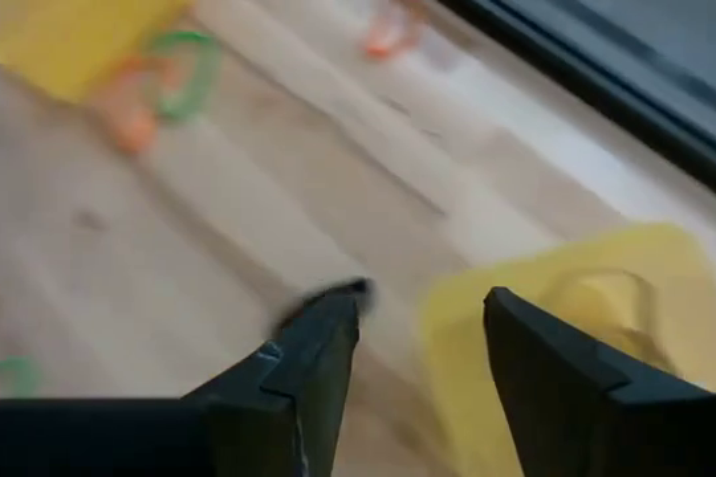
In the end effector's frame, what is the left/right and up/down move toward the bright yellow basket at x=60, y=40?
21.3 centimeters left, 7.6 centimeters up
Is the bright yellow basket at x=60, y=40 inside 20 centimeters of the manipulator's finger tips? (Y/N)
N
